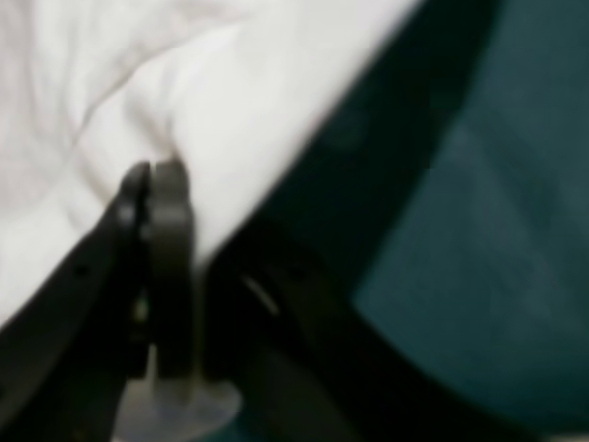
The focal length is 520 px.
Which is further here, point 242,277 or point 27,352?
point 242,277

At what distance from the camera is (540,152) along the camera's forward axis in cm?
13.2

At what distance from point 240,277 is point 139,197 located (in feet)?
0.079

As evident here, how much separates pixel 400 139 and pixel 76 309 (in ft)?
0.339

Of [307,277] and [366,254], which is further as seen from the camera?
[366,254]

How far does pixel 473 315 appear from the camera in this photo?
0.437ft

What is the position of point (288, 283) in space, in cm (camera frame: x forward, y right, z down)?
(8.0, -0.1, 0.9)

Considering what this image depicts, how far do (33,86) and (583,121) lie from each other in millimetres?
216

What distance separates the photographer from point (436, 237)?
13.9cm

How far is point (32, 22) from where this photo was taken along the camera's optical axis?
23.6cm

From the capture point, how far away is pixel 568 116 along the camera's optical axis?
13.1 cm

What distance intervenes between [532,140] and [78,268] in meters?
0.108

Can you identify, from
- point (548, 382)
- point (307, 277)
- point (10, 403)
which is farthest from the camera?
point (548, 382)

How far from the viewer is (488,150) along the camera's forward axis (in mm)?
137

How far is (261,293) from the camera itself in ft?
0.269

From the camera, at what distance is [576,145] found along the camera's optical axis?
12.9cm

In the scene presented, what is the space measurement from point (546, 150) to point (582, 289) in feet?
0.105

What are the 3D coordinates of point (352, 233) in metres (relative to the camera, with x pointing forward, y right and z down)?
(0.148, 0.015, 0.003)

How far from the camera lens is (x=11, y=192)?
22.1 centimetres

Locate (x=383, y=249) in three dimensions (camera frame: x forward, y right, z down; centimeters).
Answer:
(14.5, 2.2, 0.7)

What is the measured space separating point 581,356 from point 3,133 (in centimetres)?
24.4

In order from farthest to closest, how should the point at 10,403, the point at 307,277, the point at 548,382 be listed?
the point at 548,382 > the point at 307,277 > the point at 10,403

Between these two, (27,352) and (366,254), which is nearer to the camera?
(27,352)
